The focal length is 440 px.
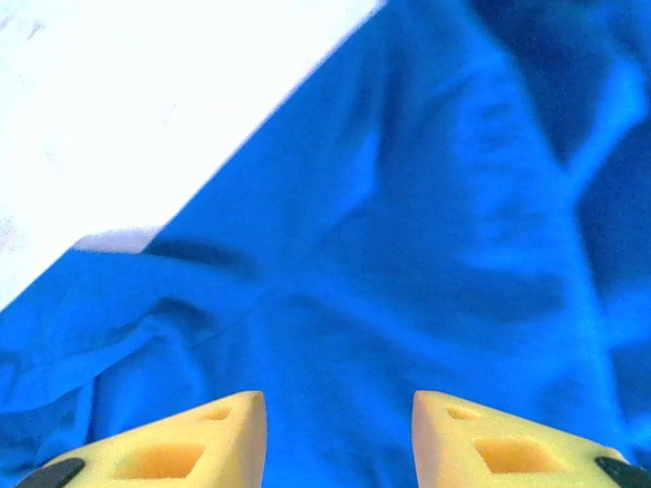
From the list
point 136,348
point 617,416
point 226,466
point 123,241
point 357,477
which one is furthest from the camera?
point 123,241

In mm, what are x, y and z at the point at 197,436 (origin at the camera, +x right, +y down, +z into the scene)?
(-21, 31, 71)

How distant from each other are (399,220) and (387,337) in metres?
0.051

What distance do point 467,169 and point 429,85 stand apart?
36 millimetres

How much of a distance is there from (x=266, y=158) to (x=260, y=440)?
16.1cm

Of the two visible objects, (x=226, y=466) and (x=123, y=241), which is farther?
(x=123, y=241)

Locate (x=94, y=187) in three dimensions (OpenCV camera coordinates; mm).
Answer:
(-163, -40, 313)

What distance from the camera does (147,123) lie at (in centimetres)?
28.2

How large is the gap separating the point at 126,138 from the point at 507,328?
260 mm

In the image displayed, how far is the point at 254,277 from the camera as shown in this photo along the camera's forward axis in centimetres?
23.0

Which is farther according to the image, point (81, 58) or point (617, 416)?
point (81, 58)

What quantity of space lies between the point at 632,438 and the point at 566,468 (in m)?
0.116

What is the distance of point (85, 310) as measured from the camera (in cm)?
29.4

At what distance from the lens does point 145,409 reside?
270mm

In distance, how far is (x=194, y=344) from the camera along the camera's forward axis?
0.784 ft

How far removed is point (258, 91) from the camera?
0.773ft

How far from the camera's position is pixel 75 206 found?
0.326 m

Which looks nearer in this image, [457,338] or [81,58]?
[457,338]

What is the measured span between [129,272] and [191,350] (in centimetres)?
6.8

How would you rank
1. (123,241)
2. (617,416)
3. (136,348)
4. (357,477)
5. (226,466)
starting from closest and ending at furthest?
1. (226,466)
2. (617,416)
3. (357,477)
4. (136,348)
5. (123,241)

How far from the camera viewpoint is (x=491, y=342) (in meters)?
0.164

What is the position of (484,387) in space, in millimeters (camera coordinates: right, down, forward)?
(60, 54, 162)

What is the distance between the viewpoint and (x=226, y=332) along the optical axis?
236 millimetres
